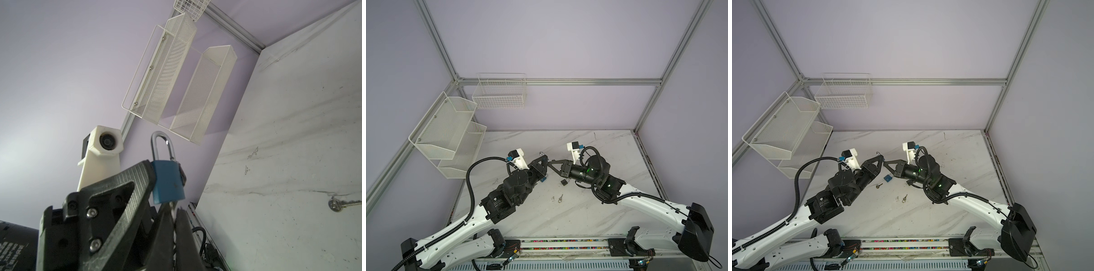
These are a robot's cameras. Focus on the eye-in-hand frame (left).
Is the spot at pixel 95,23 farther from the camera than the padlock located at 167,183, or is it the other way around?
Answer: The spot at pixel 95,23.
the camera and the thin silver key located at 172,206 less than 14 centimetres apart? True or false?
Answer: True.
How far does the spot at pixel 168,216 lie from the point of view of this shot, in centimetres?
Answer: 8.6 centimetres.
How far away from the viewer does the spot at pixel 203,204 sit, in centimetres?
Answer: 62.5 centimetres.
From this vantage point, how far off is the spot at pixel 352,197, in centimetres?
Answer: 27.1 centimetres.
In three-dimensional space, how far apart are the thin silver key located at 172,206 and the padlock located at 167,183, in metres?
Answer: 0.014 metres.
